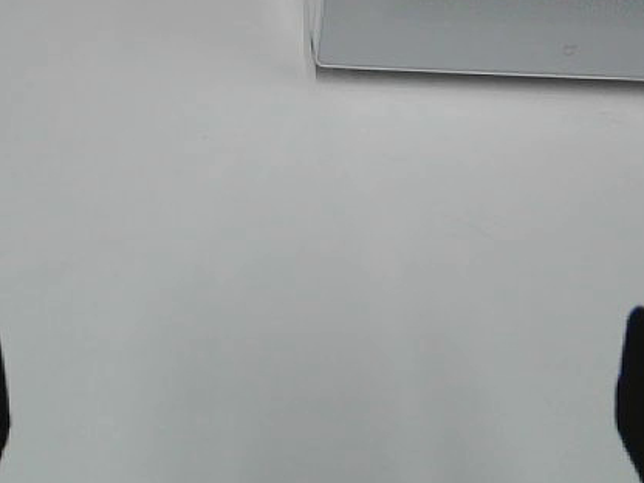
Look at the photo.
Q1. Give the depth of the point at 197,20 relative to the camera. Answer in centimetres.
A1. Its depth is about 54.2 centimetres.

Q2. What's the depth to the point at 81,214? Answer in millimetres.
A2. Its depth is about 434 millimetres.

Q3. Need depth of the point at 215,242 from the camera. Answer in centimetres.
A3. About 42.8 centimetres.

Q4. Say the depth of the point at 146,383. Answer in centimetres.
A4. The depth is 37.6 centimetres.

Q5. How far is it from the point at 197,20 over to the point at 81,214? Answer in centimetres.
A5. Approximately 18.6 centimetres.

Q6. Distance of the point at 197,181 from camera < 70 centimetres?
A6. yep

